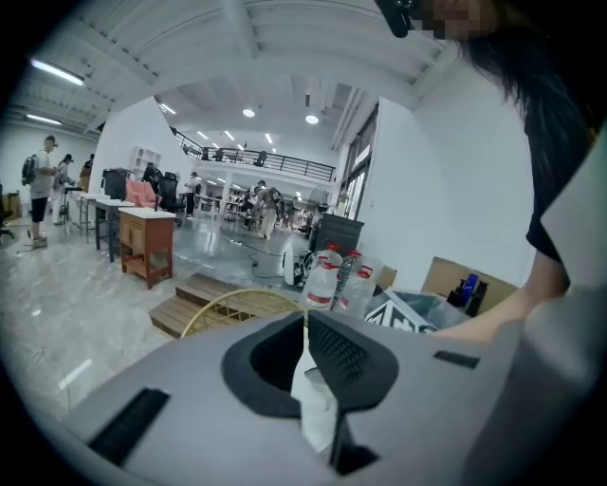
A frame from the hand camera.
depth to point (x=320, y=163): 245 inches.
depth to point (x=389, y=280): 47 inches.
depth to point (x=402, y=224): 49 inches.
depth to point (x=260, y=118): 197 inches.
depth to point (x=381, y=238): 62 inches.
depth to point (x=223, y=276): 53 inches.
